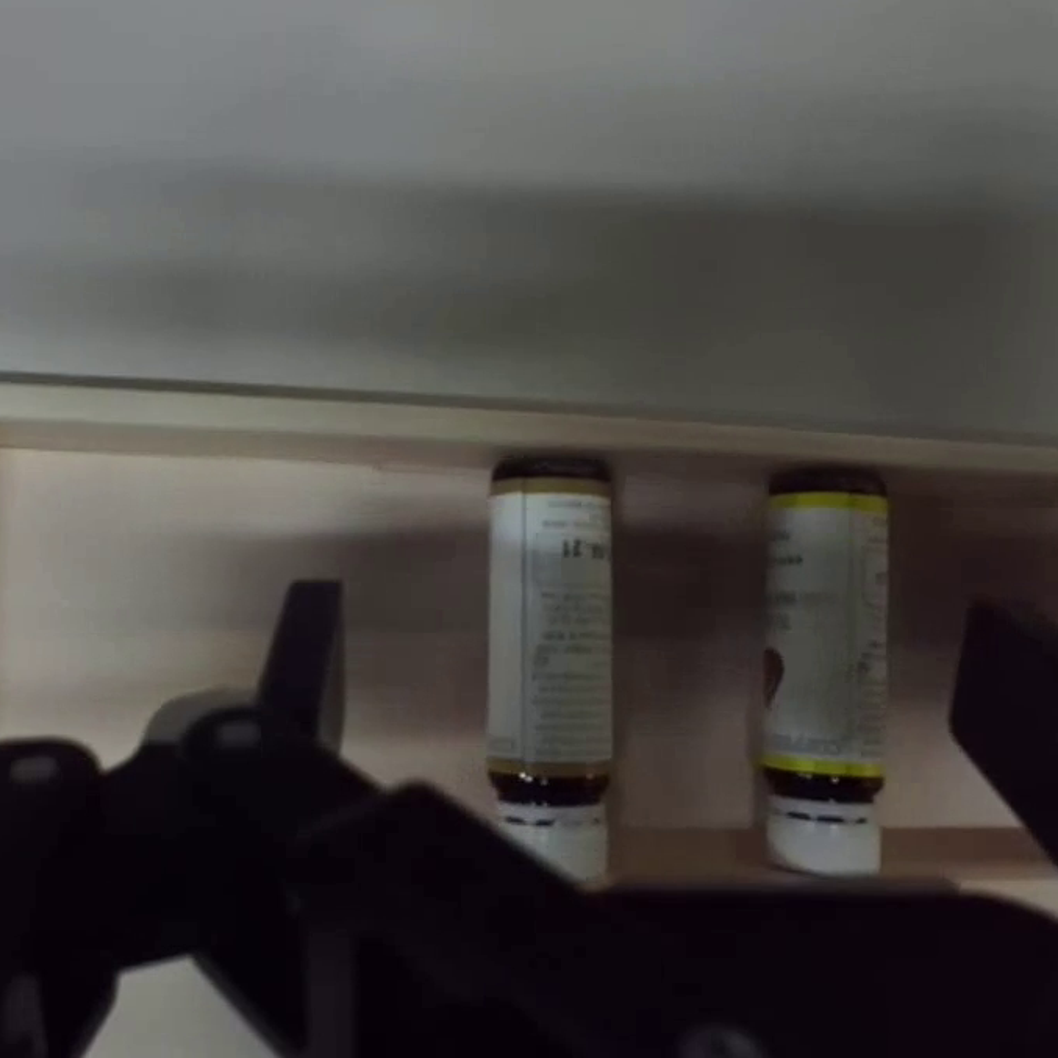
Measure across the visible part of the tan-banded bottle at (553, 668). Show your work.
True size ≈ 2.3 cm
Edge pixels: (488, 668), (611, 668)
Apparent size = 611 - 488 = 123 px
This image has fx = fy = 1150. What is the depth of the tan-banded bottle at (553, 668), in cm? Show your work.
Distance from the camera = focal length × true size / apparent size = 1150 × 2.3 / 123 = 21.5 cm
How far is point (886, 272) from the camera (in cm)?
27.2
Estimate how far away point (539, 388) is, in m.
0.248
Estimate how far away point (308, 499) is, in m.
0.231
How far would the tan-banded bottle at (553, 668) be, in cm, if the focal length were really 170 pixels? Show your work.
Distance from the camera = focal length × true size / apparent size = 170 × 2.3 / 123 = 3.2 cm
